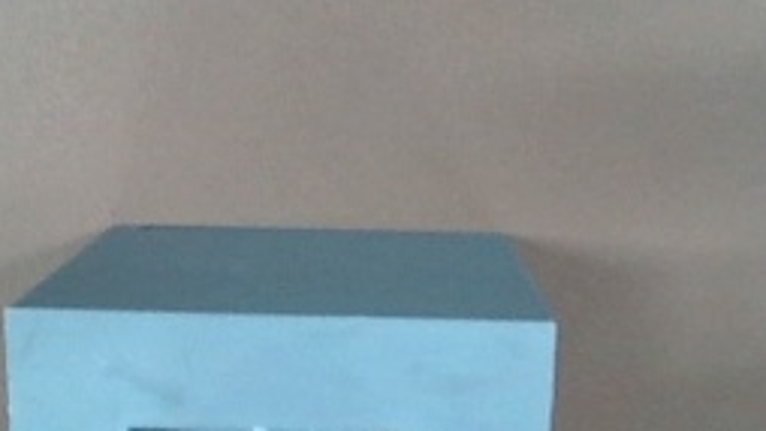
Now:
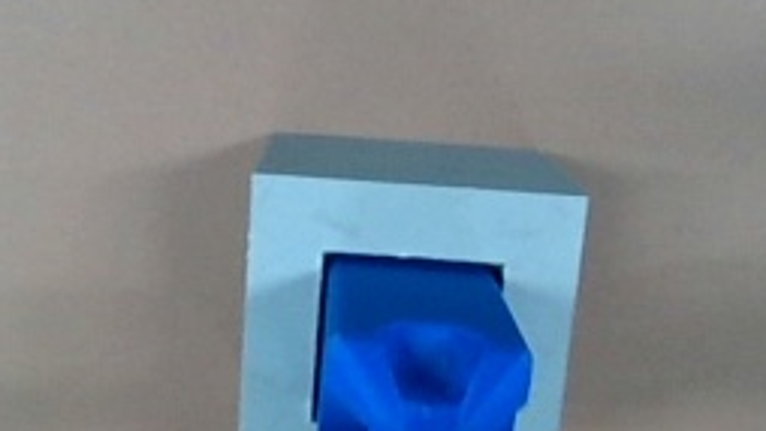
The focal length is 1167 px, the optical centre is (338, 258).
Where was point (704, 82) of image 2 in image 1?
[726, 117]
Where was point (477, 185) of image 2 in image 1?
[371, 308]
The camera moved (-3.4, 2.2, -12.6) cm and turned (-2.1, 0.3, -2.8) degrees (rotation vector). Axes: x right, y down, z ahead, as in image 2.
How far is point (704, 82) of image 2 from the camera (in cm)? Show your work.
In image 1: (726, 117)
Lens distortion: small
Corrected for the turn = (726, 117) rotated by (2.1, -0.3, 2.8) degrees = (729, 93)
Parallax in x = 729 − 704 = 25 px
Pixels from centre = 729 − 338 = 391 px
Depth = (focal length × move right − pixels from centre × move ahead) / parallax = (1167 × (-3.4) − 391 × (-12.6)) / 25 = (-3967.8 − (-4926.6)) / 25 = 958.8 / 25 = 38.4 cm
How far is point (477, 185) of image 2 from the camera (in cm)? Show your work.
In image 1: (371, 308)
Lens distortion: small
Corrected for the turn = (371, 308) rotated by (2.1, -0.3, 2.8) degrees = (363, 267)
Parallax in x = 363 − 477 = -114 px
Pixels from centre = 363 − 338 = 25 px
Depth = (focal length × move right − pixels from centre × move ahead) / parallax = (1167 × (-3.4) − 25 × (-12.6)) / (-114) = (-3967.8 − (-315)) / (-114) = -3652.8 / (-114) = 32.0 cm
